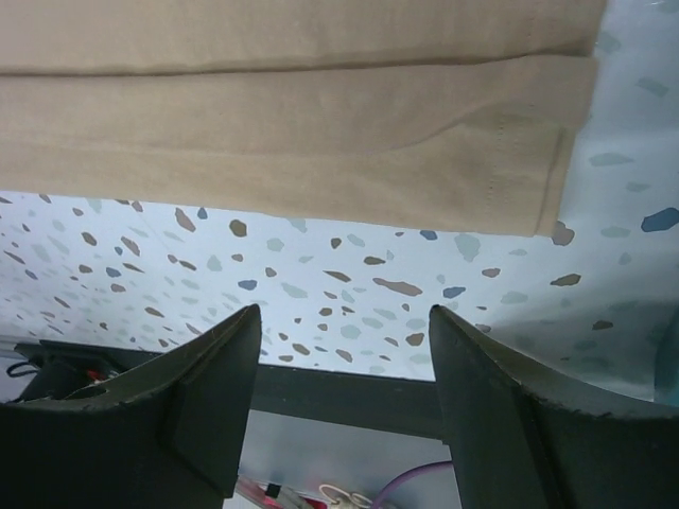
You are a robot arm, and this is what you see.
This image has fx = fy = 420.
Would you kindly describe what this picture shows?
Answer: Two dark gripper fingers point toward a folded tan cloth lying on a white surface with a speckled, terrazzo-like pattern, with a few partly visible items below the surface's edge.
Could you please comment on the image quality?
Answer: Slightly soft and grainy, dim near the edges
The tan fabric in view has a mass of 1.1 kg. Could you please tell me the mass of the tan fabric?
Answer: The tan fabric has a mass of 1.1 kg.
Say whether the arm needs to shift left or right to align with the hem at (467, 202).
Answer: Right
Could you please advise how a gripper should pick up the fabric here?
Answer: Pinch a folded edge gently and lift slowly so the cloth doesn't slip or wrinkle.
